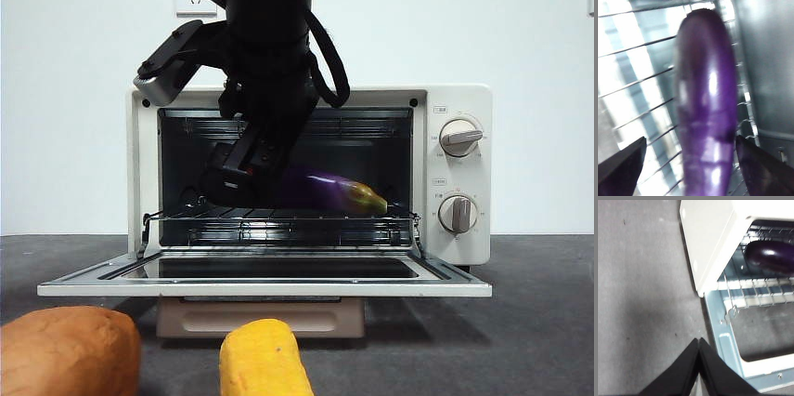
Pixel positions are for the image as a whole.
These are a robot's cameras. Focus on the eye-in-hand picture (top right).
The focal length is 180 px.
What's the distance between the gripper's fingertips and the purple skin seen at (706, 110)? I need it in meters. 0.027 metres.
